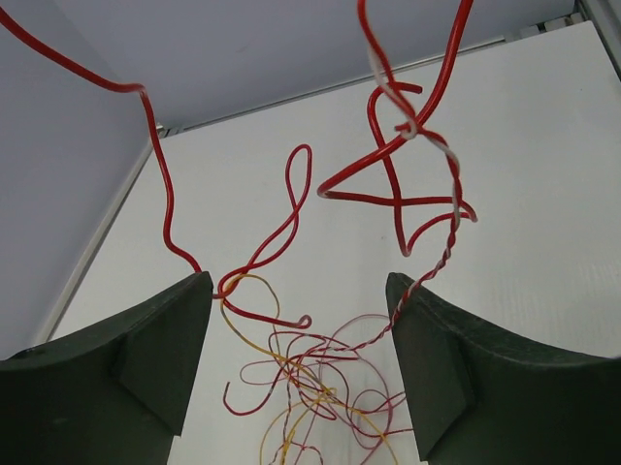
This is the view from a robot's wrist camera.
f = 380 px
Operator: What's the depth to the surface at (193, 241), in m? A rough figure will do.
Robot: 0.51
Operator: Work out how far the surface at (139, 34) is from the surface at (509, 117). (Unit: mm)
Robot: 590
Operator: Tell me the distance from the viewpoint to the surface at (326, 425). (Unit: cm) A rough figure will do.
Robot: 31
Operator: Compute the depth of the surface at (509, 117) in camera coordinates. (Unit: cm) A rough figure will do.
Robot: 42
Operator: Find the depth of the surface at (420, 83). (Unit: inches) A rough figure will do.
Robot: 20
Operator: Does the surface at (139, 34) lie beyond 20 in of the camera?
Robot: Yep.
